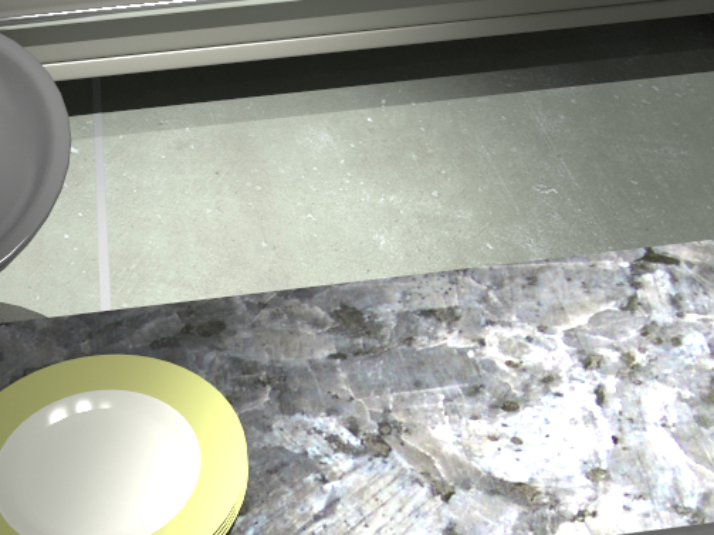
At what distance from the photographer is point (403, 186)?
2804mm

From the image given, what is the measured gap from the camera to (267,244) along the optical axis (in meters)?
2.65

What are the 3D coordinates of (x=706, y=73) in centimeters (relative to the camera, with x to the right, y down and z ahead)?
(86, -48, 316)

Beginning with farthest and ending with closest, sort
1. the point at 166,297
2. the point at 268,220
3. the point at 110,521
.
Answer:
the point at 268,220 → the point at 166,297 → the point at 110,521

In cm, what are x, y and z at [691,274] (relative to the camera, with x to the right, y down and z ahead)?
(29, 1, 110)

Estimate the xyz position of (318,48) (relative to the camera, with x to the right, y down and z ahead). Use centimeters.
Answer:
(-9, -50, 284)

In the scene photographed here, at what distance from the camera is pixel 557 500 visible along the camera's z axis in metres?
0.92

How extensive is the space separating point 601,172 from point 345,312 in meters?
1.88

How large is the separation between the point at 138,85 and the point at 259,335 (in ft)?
7.18

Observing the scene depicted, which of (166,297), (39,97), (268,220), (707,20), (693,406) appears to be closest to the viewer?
(693,406)

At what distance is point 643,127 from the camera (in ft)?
9.77

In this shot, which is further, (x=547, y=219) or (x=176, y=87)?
(x=176, y=87)

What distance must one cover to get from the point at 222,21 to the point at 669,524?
6.64ft

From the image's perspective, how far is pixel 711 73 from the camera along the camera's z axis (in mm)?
3154

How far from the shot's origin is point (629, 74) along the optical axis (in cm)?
315

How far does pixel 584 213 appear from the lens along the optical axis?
273cm

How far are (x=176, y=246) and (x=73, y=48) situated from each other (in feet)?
1.64

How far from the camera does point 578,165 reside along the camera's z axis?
113 inches

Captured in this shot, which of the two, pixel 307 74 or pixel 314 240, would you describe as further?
pixel 307 74

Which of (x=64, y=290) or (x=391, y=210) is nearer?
(x=64, y=290)

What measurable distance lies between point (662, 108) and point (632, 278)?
2.04 meters

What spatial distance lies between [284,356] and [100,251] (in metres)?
1.68

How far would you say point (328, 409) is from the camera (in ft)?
3.21
